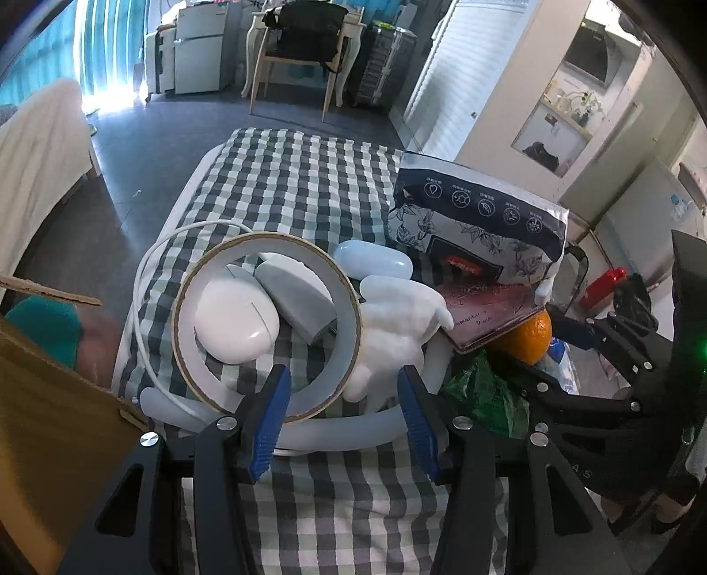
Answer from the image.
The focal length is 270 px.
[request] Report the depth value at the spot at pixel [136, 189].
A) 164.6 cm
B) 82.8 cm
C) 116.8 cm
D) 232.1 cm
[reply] B)
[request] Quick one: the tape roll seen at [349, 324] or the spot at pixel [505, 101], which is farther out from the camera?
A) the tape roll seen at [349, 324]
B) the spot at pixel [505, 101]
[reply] B)
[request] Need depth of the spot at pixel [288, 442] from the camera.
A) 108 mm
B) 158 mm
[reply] A)
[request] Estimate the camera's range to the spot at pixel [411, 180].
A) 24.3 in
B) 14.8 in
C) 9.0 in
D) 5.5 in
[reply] D)
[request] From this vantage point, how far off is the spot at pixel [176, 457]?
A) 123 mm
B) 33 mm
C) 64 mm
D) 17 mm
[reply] C)
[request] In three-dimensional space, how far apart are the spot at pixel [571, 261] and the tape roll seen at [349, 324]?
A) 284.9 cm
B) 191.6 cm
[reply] B)
